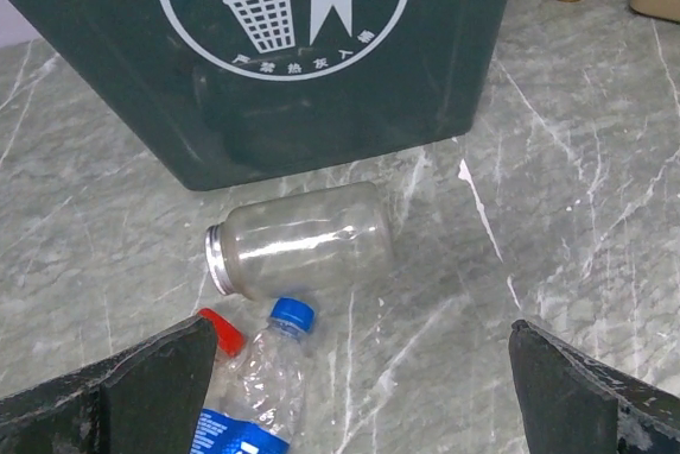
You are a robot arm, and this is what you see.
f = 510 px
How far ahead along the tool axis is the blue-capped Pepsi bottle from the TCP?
5.6 cm
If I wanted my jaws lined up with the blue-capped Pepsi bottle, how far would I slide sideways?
left by 8.5 cm
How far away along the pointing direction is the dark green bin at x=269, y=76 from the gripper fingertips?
21.5 cm
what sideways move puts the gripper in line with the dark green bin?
left by 6.7 cm
